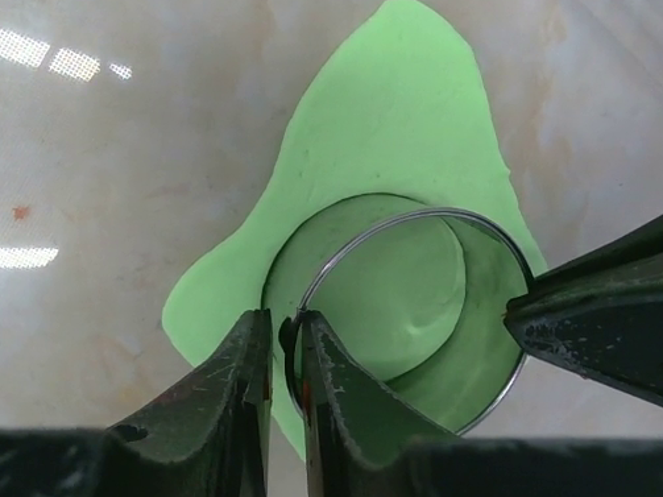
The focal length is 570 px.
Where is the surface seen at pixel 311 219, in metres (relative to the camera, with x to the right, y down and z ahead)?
(-0.006, -0.008, 0.161)

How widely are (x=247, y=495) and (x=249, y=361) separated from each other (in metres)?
0.024

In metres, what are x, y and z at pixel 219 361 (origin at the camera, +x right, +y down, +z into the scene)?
(-0.021, 0.021, 0.106)

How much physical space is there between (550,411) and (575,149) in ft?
0.326

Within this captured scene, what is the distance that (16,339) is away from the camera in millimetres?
151

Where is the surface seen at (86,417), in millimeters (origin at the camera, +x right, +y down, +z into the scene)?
(-72, 50, 163)

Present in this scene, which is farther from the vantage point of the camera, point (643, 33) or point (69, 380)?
point (643, 33)

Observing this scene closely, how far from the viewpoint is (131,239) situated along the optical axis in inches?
6.07

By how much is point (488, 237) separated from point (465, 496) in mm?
138

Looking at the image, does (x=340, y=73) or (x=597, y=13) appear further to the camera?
(x=597, y=13)

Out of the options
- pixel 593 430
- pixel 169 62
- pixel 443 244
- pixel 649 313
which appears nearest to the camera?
pixel 649 313

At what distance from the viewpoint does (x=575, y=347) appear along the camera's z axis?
0.140m

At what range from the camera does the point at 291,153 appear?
159 mm

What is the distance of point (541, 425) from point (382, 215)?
11.9cm

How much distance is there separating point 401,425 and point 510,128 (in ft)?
0.425

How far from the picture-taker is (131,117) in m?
0.146

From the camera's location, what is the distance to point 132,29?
141mm

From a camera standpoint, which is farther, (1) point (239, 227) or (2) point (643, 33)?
(2) point (643, 33)

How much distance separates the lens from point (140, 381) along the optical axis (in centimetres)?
16.6

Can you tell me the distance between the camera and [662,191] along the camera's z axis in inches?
8.30

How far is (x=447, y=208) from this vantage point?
6.13 inches

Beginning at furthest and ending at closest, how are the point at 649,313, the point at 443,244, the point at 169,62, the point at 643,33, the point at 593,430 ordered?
1. the point at 593,430
2. the point at 643,33
3. the point at 443,244
4. the point at 169,62
5. the point at 649,313
